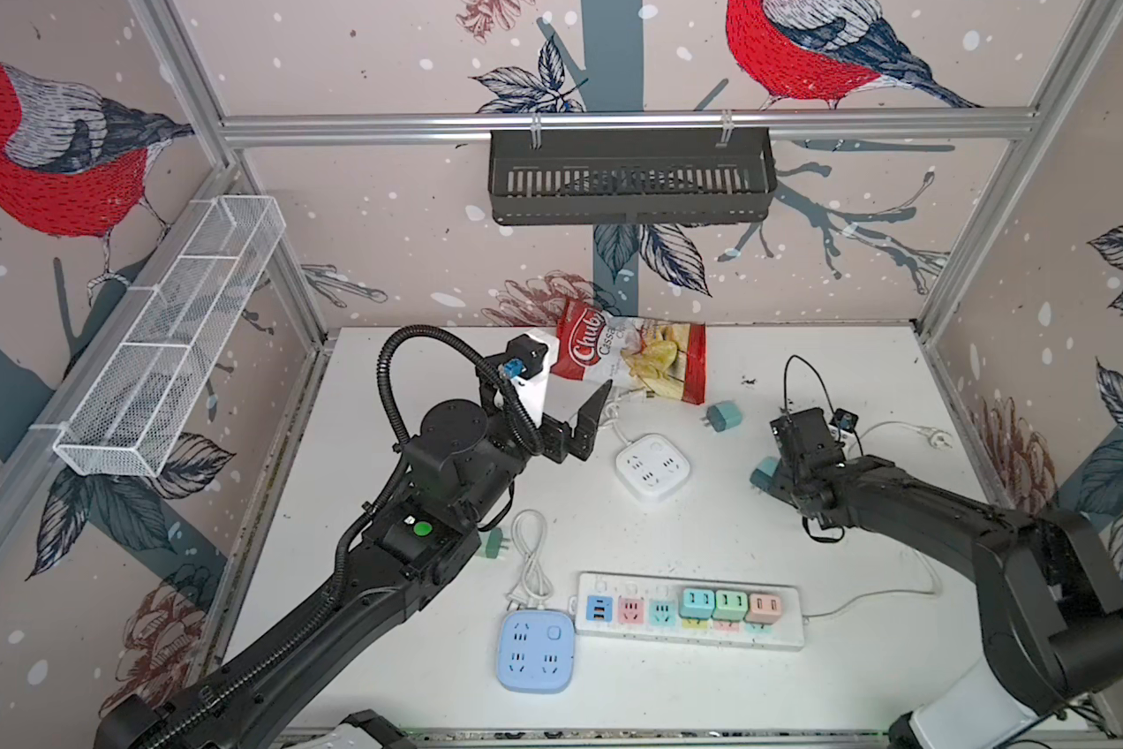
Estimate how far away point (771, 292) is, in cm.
122.4
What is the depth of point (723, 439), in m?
1.060
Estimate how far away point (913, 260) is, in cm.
116.6
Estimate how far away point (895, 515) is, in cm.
60.6
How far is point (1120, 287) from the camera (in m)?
0.787
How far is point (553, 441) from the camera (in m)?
0.641
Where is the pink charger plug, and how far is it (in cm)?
(764, 608), 81.8 cm
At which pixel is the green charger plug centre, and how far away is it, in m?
(730, 606), 0.819 m
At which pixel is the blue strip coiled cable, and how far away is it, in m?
(536, 584), 0.903 m
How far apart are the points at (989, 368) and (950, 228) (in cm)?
25.1
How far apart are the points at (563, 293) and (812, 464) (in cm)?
62.9
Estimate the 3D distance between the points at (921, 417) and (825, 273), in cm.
30.7
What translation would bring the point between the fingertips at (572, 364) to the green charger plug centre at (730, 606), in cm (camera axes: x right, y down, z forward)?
19.9, 30.5, 10.7
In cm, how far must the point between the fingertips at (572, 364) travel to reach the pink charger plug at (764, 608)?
40.6
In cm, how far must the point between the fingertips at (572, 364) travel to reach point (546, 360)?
11.6
